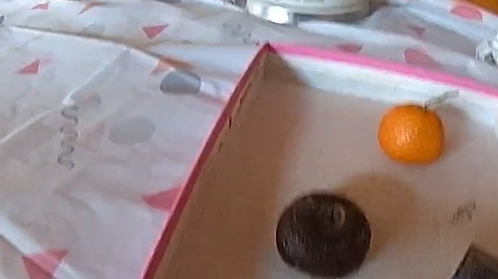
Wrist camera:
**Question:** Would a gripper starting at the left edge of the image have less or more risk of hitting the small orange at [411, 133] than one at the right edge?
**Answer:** Less.

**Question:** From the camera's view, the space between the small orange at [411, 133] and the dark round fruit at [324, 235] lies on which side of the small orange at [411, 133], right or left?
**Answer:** Left.

